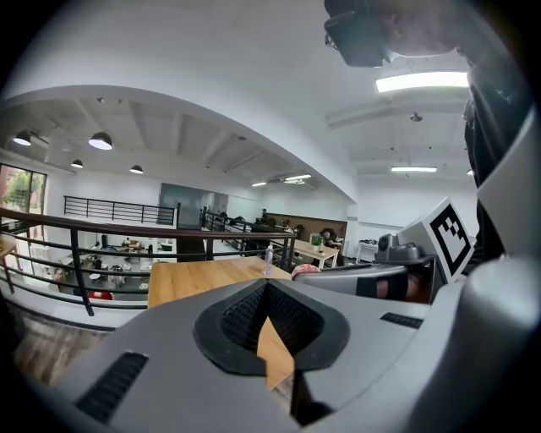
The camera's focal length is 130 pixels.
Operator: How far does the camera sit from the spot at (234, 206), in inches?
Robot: Somewhere near 246.6in.
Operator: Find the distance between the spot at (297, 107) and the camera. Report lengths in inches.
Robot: About 68.6in from the camera.
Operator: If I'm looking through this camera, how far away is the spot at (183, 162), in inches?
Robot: I'd say 188.4in.
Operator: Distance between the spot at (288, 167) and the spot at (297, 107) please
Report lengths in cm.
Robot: It's about 317.1cm.
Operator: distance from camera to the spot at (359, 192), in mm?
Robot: It's about 4012mm away.
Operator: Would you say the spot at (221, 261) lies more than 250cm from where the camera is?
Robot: no
